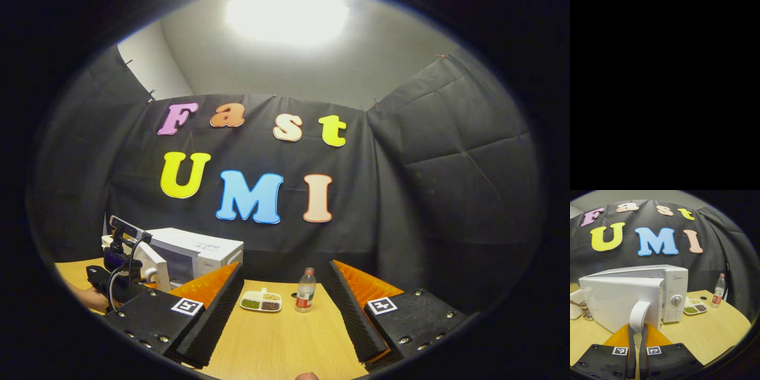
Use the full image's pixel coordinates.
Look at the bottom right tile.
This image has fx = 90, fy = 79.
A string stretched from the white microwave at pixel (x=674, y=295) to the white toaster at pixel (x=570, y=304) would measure 0.54 m.
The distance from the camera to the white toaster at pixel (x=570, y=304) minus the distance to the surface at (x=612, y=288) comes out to 0.08 m.
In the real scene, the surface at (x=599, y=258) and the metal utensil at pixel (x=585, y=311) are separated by 0.49 m, point to point.
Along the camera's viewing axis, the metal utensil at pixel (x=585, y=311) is 0.27 m out.
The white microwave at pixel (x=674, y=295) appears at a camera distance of 0.31 m.
